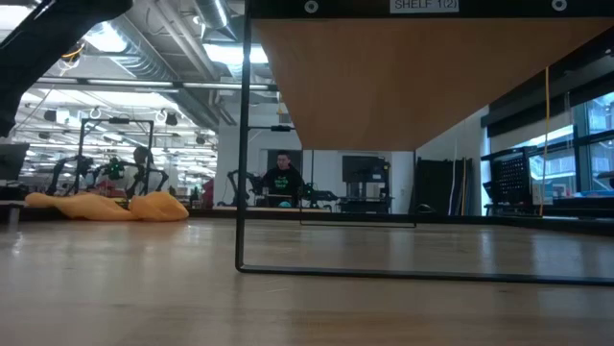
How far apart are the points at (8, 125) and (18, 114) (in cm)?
2.0
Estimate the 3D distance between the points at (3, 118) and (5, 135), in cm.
3.6
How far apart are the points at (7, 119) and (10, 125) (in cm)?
1.9
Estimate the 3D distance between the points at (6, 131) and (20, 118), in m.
0.023
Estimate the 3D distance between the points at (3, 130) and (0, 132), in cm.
0.6
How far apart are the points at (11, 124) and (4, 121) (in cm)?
1.9
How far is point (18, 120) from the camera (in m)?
0.426
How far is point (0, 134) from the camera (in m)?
0.408
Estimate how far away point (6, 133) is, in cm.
42.0
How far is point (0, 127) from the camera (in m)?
0.403
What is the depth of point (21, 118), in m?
0.427
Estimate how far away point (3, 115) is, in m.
0.392
